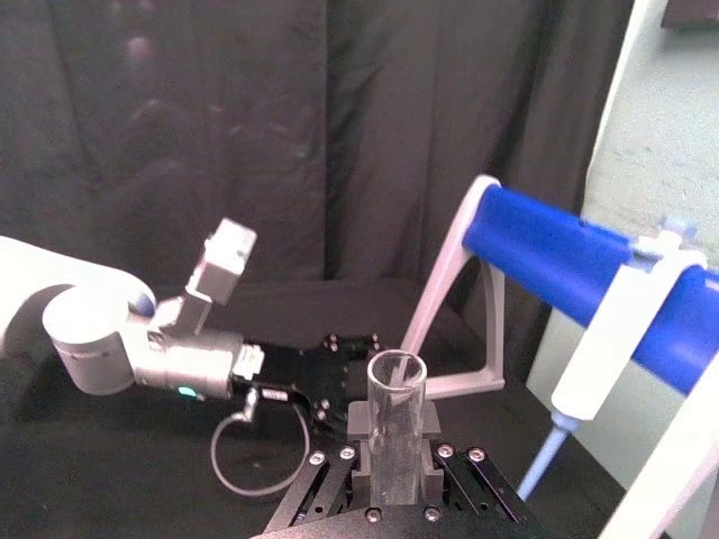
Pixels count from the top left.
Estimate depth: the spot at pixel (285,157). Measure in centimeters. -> around 74.9 centimeters
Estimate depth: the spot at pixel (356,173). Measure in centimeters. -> around 80.0 centimeters
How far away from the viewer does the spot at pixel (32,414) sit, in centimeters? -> around 46.8 centimeters
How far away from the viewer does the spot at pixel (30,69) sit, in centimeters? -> around 62.9 centimeters
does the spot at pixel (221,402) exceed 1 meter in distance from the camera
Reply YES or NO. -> NO
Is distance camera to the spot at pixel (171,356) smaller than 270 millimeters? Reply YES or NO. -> NO
